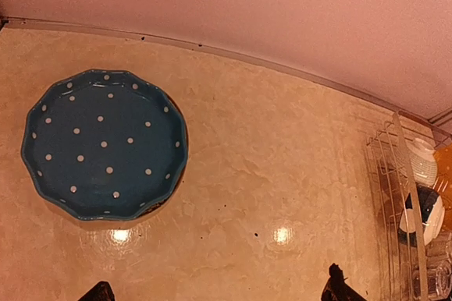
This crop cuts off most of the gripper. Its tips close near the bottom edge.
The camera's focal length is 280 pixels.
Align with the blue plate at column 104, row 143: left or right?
Left.
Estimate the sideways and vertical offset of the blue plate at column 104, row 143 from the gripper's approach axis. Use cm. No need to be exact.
13 centimeters to the left; 3 centimeters down.
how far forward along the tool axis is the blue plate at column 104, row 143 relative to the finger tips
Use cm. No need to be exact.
~22 centimeters.
